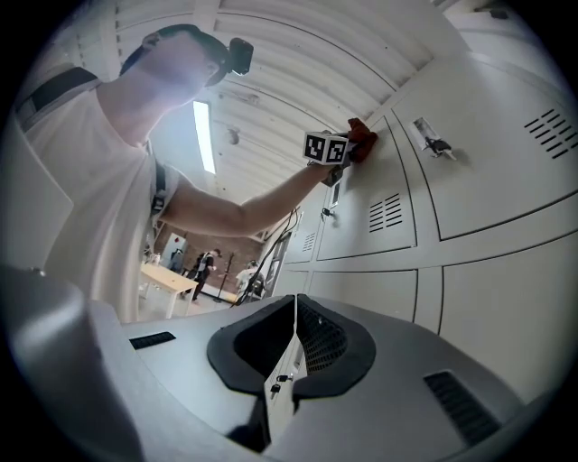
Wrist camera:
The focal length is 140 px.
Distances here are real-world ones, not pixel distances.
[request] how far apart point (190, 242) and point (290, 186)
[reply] roughly 544.4 cm
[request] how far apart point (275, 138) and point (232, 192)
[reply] roughly 186.1 cm
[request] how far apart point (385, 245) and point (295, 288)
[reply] roughly 30.2 cm
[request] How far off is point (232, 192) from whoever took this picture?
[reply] roughly 296.8 cm
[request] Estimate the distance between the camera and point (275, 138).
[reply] roughly 155.2 cm
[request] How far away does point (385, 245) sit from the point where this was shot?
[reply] roughly 18.8 cm
